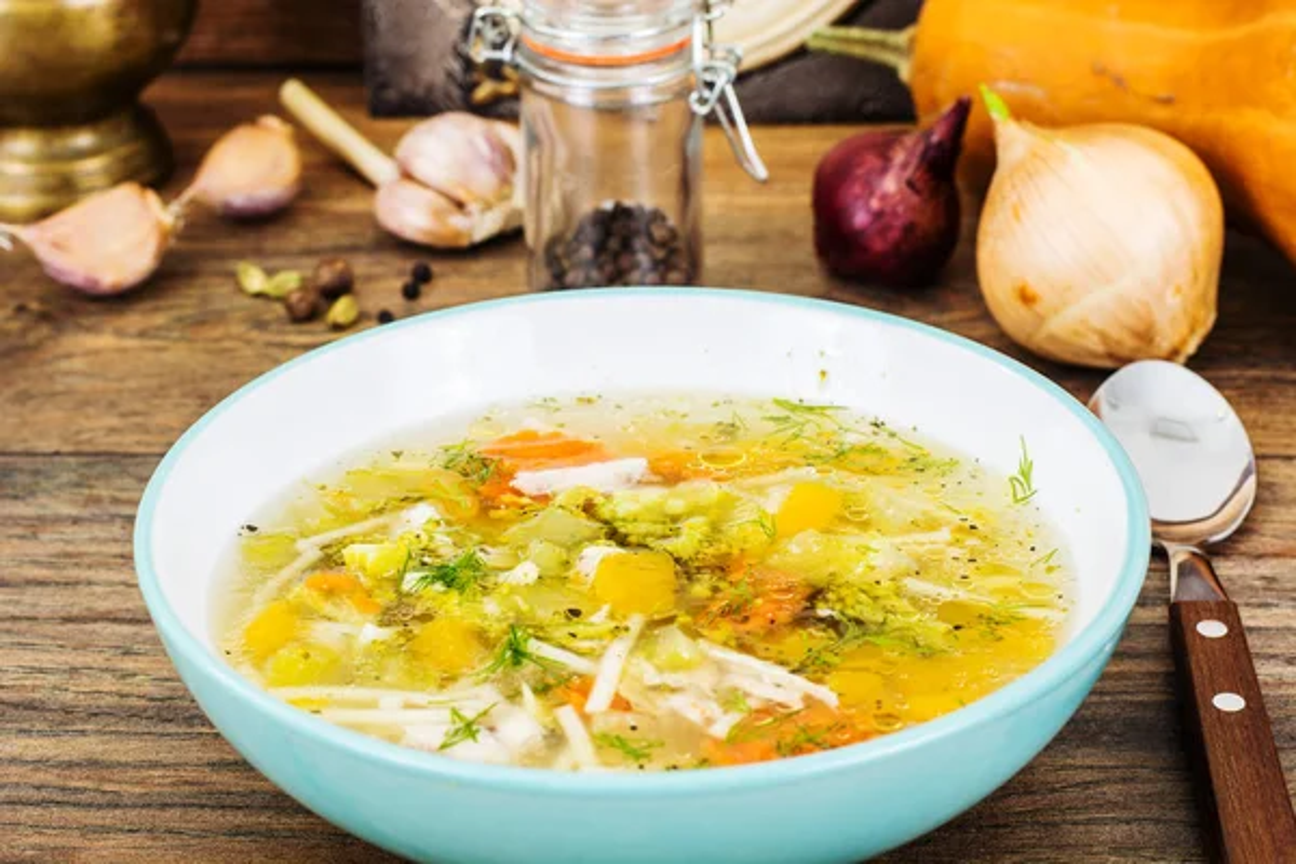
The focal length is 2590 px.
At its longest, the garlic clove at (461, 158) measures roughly 3.5 cm.
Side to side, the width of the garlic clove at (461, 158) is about 2.5 cm.
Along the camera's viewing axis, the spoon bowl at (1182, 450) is 62.9 cm out.
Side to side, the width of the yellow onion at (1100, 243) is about 6.7 cm.
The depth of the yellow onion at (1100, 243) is 66.7 cm.
